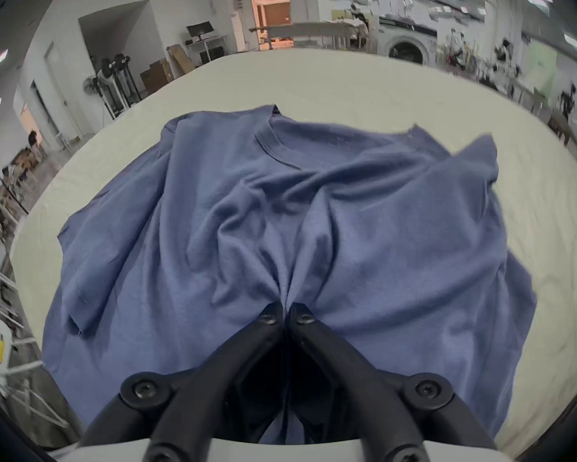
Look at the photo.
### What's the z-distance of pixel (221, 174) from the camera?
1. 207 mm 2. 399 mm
1. 207 mm

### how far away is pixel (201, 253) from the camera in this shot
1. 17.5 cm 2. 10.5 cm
1. 17.5 cm

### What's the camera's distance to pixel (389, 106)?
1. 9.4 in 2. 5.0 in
1. 9.4 in

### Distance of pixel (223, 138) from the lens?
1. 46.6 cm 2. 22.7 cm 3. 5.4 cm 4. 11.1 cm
2. 22.7 cm

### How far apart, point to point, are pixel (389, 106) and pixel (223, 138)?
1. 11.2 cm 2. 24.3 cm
2. 24.3 cm

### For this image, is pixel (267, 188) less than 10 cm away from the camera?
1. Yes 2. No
2. No

